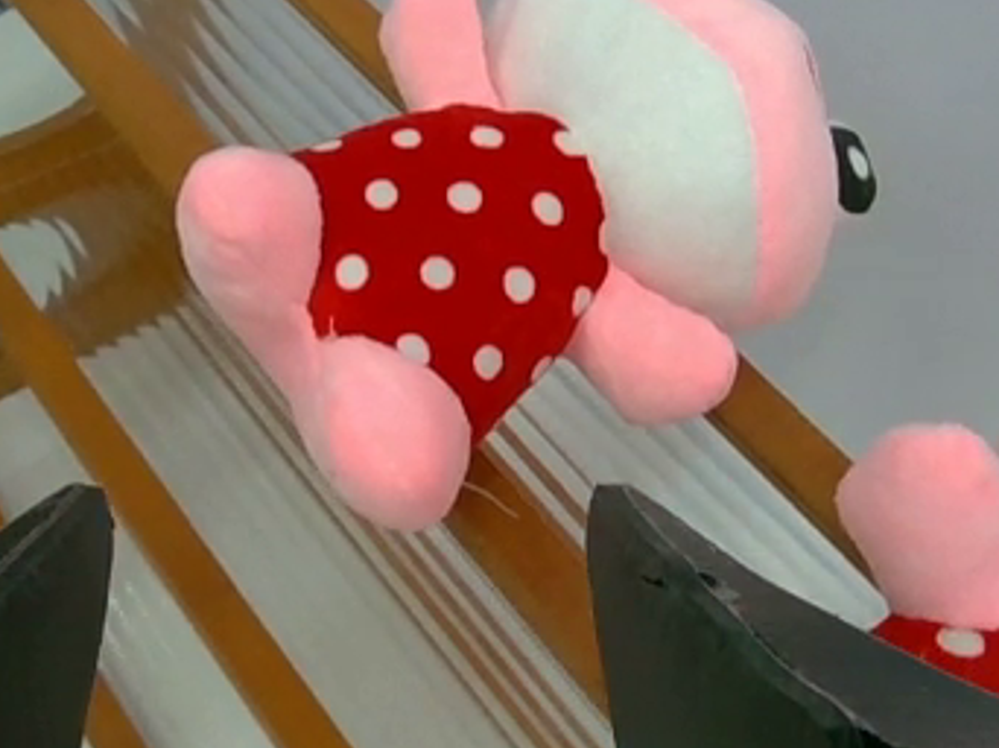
Sideways, where's the pink stuffed toy at (614, 179) compared to the fingertips?
(A) right: 61 millimeters
(B) left: 61 millimeters
A
The pink stuffed toy at (614, 179) — how far ahead of the fingertips along the approach axis?
(A) 30 millimeters
(B) 62 millimeters
(C) 15 millimeters
(D) 126 millimeters
D
